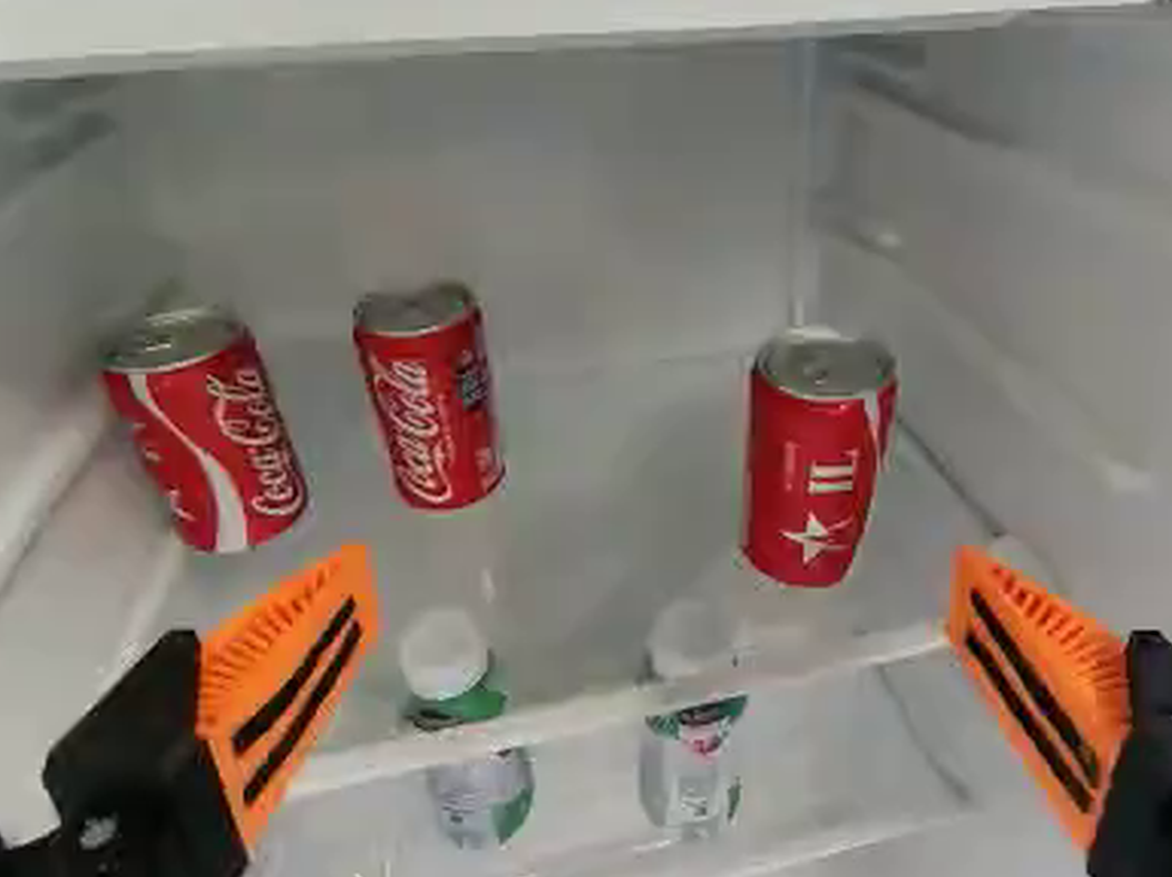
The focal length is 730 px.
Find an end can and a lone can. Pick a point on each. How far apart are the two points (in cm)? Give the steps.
End can: pixel (208, 430), depth ≈ 30.5 cm
Lone can: pixel (823, 458), depth ≈ 27.9 cm
Difference across the image ≈ 25.3 cm
Depth difference = 30.5 - 27.9 = 2.6 cm
Total distance = sqrt(difference across the image^2 + depth difference^2) = sqrt(25.3^2 + 2.6^2) = 25.4 cm
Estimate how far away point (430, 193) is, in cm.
42.6
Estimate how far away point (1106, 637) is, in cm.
13.9
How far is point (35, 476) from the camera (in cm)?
26.3
